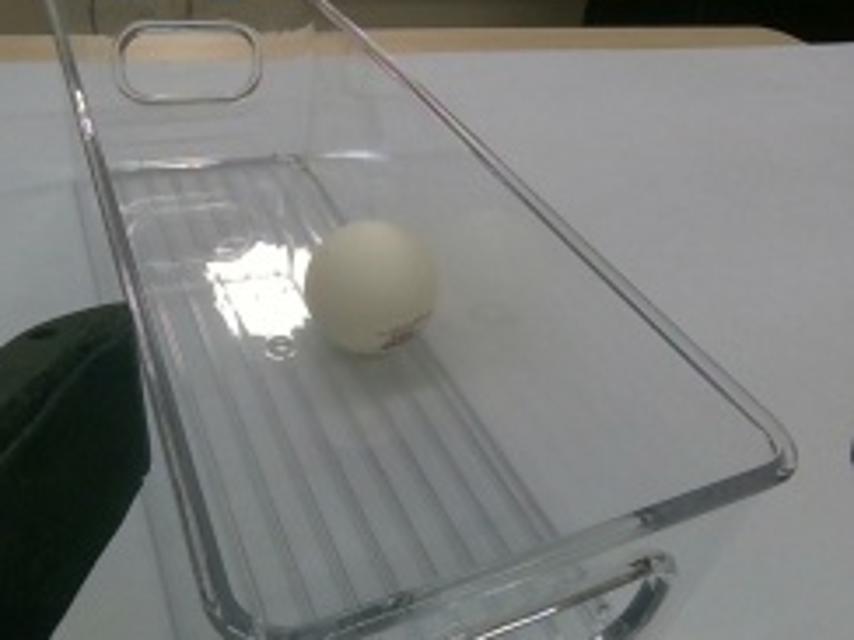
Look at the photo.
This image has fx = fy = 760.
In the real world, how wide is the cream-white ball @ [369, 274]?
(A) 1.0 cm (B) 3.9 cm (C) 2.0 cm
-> B
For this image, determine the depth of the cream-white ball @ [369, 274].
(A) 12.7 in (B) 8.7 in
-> B
